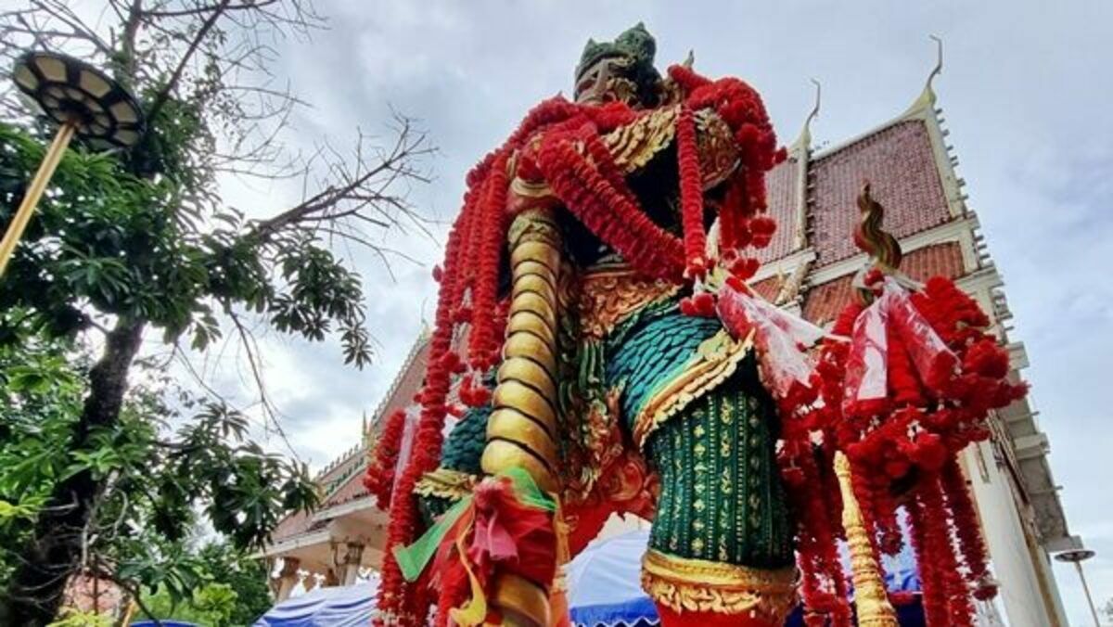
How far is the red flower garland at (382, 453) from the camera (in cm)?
223.0
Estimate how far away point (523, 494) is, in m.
1.443
